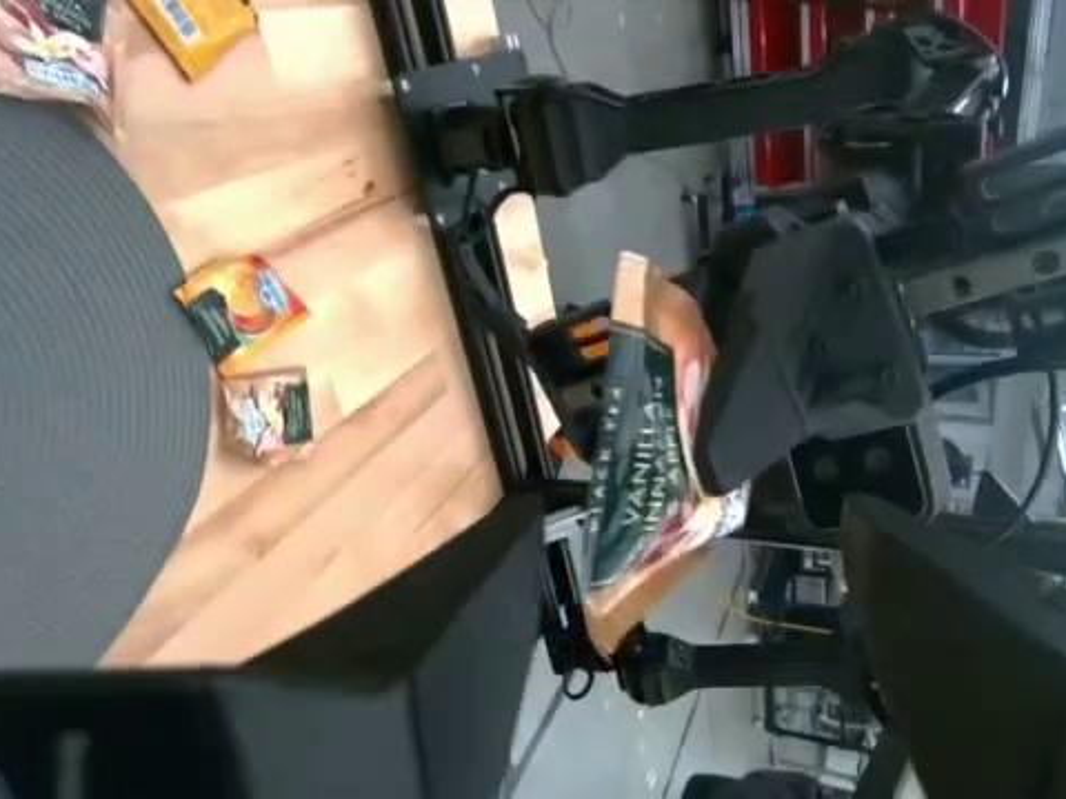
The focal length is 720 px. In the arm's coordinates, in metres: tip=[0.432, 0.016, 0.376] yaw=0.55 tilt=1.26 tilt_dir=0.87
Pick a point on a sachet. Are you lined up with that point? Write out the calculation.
Sachet: pixel (645, 444)
Where the gripper would land if lowered straight down: left of the picture
Gap right in the picture ≈ 0.021 m
Gap up in the picture ≈ 0.011 m
Picture right, in the arm's axes = (cos(yaw), sin(yaw)) = (cos(0.55), sin(0.55)) = (0.853, 0.523)
Picture up, in the arm's axes = (-sin(yaw), cos(yaw)) = (-0.523, 0.853)
Move = gap right × picture right + gap up × picture up = 0.021 × (0.853, 0.523) + 0.011 × (-0.523, 0.853) = (0.012, 0.020) m
Goal = tip + move = (0.432, 0.016) + (0.012, 0.020) = (0.444, 0.036) m
Distance to move = √(0.012² + 0.020²) = 0.023 m
Lined up (within 0.02 m)? 0.023 ≥ 0.02, so no
